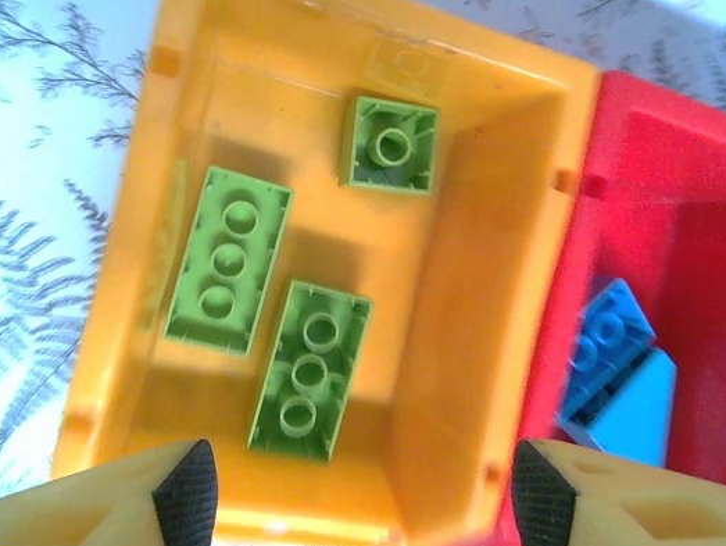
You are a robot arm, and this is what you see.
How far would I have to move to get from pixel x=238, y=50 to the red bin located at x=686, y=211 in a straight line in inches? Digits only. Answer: 8.2
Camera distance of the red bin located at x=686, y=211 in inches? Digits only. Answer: 9.8
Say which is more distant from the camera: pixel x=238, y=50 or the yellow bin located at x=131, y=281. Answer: pixel x=238, y=50
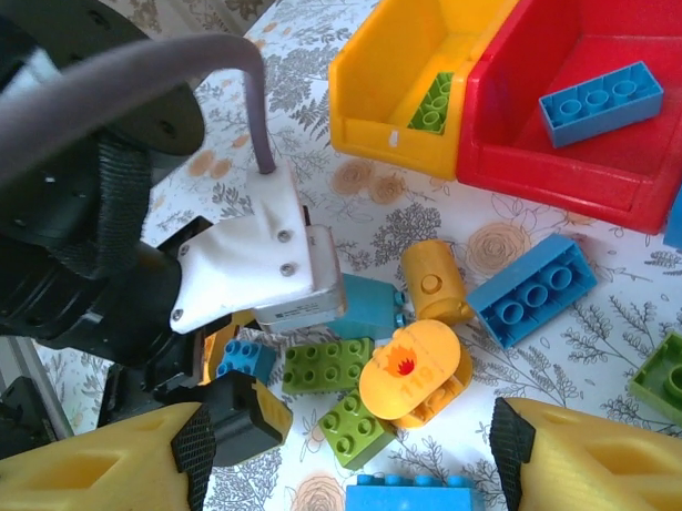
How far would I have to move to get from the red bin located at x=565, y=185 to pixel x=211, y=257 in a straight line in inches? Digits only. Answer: 7.6
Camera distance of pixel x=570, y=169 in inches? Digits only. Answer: 9.3
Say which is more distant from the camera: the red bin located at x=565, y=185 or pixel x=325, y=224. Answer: pixel x=325, y=224
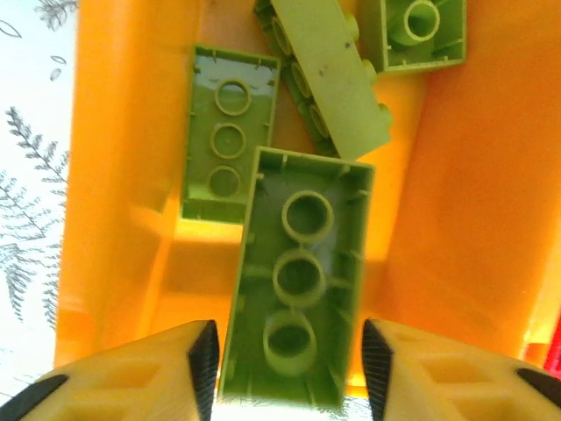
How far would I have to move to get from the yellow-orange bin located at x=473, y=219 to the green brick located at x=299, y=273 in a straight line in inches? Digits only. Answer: 2.4
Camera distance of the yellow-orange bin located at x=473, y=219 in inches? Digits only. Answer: 4.4
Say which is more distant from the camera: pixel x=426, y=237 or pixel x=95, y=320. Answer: pixel x=426, y=237
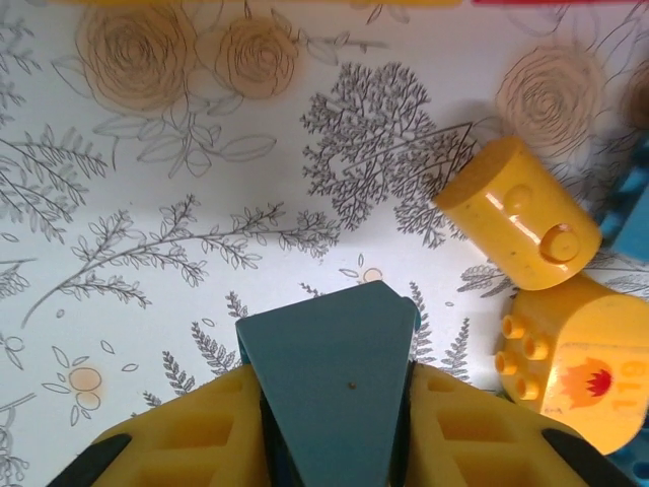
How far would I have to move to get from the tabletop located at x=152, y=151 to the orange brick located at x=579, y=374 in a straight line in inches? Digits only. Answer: 6.6
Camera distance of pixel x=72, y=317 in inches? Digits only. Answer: 6.1
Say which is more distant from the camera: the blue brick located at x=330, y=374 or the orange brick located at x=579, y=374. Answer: orange brick
